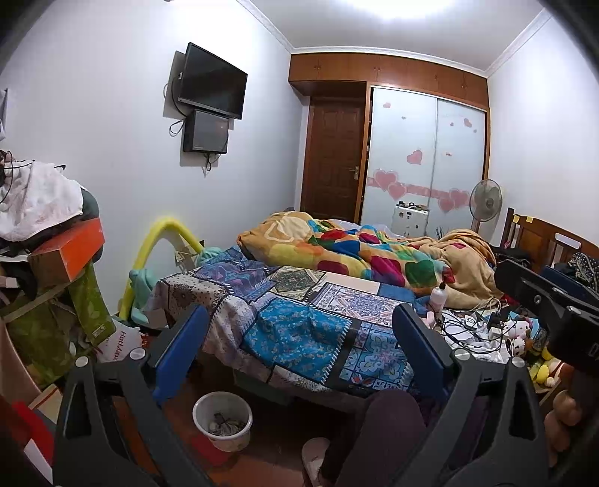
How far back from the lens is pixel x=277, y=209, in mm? Roughly 2936 mm
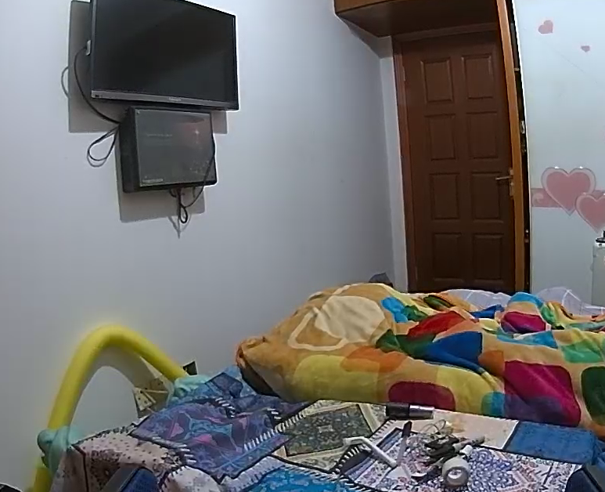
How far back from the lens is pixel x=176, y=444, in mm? Roughly 706 mm
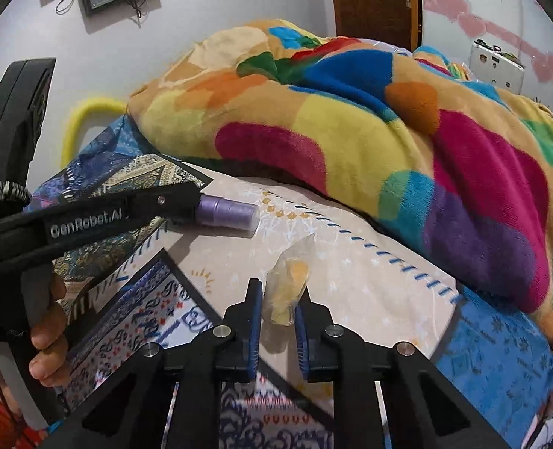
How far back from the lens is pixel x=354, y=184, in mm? Roughly 192 mm
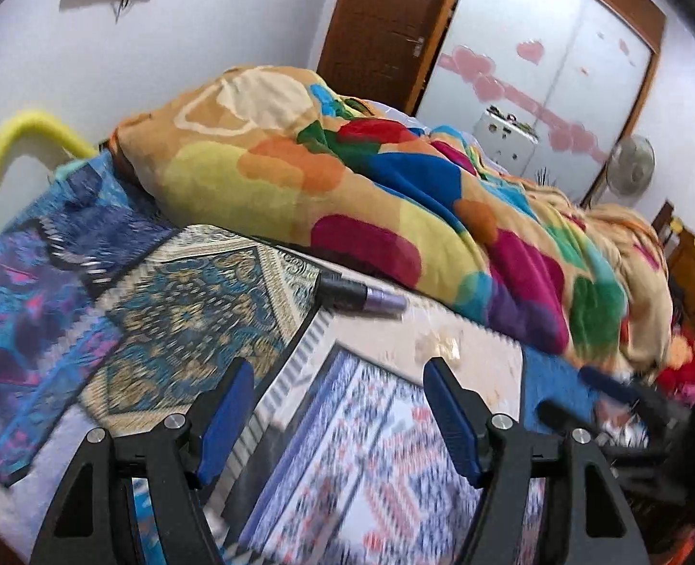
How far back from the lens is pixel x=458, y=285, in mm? Roughly 337 mm
